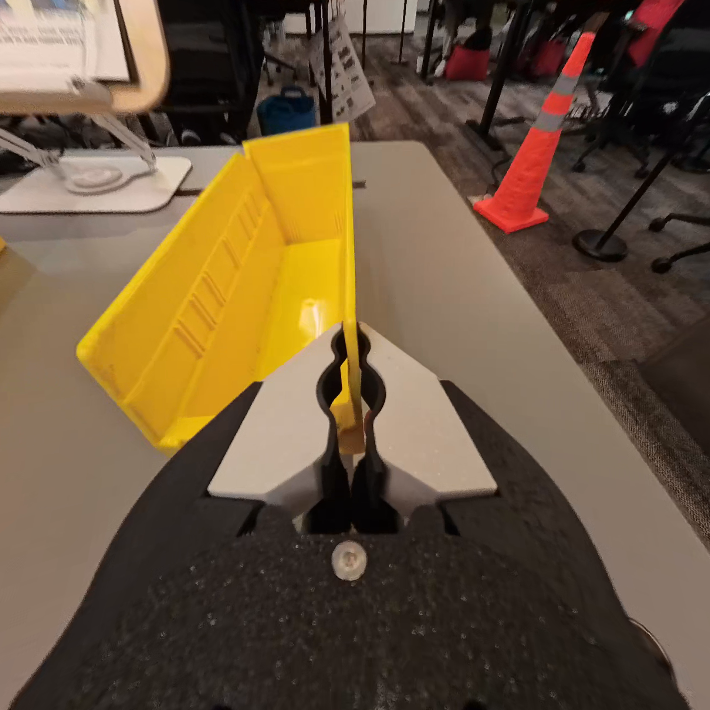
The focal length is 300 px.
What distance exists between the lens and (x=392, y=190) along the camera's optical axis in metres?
0.443

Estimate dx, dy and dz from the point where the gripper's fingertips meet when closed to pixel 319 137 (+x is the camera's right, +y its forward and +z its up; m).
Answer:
(-0.034, 0.141, 0.199)

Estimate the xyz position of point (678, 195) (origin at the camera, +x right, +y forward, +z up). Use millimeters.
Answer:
(2025, 1865, 1001)

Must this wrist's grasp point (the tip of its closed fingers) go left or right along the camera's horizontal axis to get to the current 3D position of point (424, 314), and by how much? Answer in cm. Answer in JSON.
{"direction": "right", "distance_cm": 6.9}

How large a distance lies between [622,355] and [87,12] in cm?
152.8

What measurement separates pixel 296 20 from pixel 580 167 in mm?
4571

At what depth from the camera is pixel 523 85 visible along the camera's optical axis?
130.02 inches

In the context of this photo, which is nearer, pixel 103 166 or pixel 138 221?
pixel 138 221

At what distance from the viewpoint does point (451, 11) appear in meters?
3.153

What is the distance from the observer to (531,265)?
1.427m

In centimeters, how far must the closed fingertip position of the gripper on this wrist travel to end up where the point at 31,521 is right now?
23.1

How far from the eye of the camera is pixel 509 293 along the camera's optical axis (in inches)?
12.27

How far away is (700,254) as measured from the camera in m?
1.487

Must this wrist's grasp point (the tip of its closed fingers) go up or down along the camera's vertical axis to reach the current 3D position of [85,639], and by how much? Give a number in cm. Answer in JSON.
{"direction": "down", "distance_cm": 5.8}

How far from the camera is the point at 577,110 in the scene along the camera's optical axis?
2733 mm

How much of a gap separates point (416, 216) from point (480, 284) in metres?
0.145

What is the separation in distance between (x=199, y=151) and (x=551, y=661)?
0.687 meters

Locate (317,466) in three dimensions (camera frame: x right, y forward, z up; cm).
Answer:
(-0.9, 6.9, -2.6)

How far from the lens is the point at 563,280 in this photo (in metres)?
1.367

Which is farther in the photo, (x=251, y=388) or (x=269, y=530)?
(x=251, y=388)

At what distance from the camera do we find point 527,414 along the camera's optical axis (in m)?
0.229

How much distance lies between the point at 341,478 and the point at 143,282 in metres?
0.161

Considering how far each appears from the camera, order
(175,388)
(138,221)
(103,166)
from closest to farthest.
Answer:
(175,388)
(138,221)
(103,166)

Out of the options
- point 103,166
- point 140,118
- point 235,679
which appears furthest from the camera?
point 140,118

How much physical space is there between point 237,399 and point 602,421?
0.266 metres

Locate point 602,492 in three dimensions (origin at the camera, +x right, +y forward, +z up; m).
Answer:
(0.164, 0.197, -0.090)

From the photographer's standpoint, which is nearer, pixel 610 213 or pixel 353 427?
pixel 353 427
